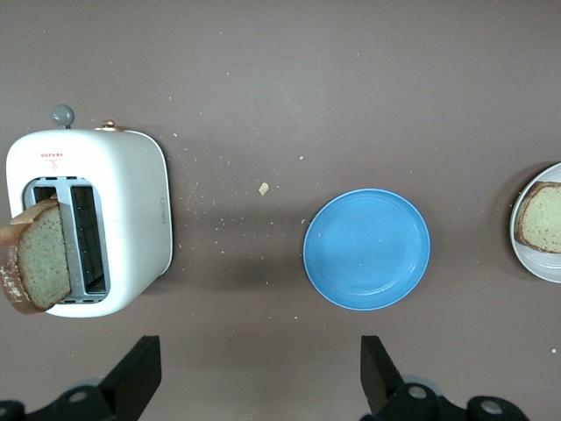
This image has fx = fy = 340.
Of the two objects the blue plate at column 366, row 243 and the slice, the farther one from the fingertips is the blue plate.
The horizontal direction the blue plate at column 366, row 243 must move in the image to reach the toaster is left.
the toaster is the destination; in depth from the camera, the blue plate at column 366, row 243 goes closer
